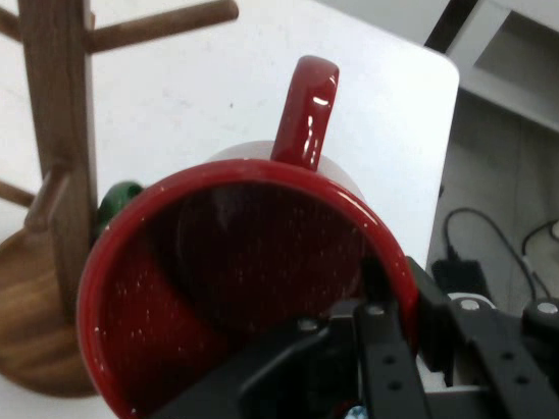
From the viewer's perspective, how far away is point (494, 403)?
10.9 cm

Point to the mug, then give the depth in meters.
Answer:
[233,303], 0.236 meters

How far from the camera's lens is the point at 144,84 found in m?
0.58

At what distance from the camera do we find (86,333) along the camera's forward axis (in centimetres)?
17.2

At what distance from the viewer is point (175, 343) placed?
214 mm

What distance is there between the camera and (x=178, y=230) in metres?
0.23

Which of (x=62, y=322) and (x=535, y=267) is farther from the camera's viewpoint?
(x=535, y=267)

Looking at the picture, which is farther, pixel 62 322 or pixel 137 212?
pixel 62 322

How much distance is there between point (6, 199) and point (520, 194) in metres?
1.27

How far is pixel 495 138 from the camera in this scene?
146.7 cm

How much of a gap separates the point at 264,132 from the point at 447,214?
814mm

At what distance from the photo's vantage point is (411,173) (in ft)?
2.00

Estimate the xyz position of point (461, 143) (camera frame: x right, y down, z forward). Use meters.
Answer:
(0.422, -0.154, 1.430)

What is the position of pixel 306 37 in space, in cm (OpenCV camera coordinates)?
(2.9, -18.8, 67.5)

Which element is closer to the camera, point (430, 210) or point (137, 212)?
point (137, 212)

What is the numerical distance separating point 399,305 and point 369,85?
52.7 centimetres

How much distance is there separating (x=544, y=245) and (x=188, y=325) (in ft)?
4.12

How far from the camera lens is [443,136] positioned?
0.65 metres
